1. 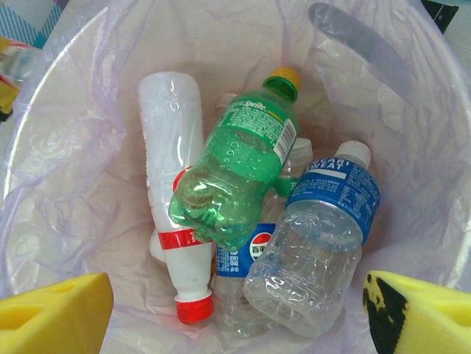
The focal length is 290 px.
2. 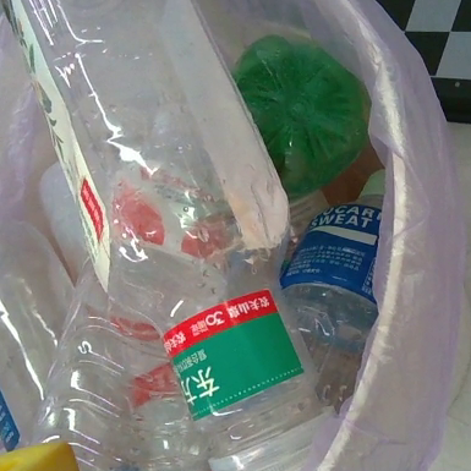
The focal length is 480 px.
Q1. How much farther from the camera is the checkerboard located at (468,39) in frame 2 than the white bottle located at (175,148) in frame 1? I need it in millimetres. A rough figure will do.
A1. 154 mm

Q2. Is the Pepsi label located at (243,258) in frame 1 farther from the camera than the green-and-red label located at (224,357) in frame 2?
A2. yep

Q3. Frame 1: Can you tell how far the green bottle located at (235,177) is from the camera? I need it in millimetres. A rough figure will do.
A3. 189 mm

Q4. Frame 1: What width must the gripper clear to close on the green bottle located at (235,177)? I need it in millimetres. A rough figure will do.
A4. 57 mm

